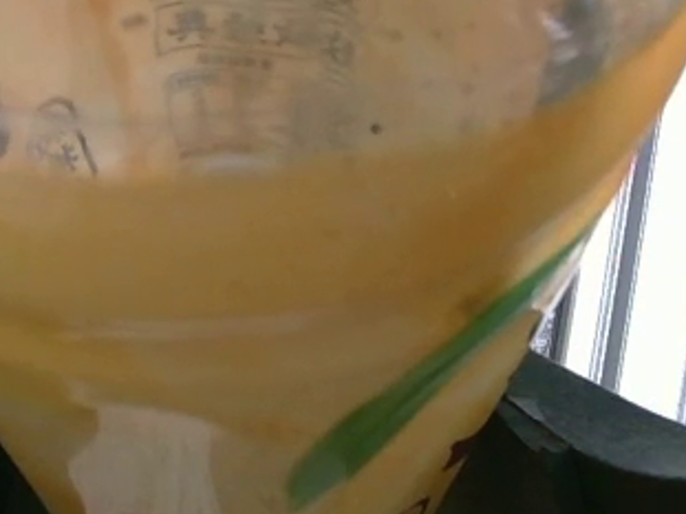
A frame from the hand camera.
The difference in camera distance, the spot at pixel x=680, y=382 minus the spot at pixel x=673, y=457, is 23.1 cm.
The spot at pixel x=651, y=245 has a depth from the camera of 30.6 cm.
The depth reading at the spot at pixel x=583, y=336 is 30.8 cm.
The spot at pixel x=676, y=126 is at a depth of 30.4 cm.
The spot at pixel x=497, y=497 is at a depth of 9.2 cm.
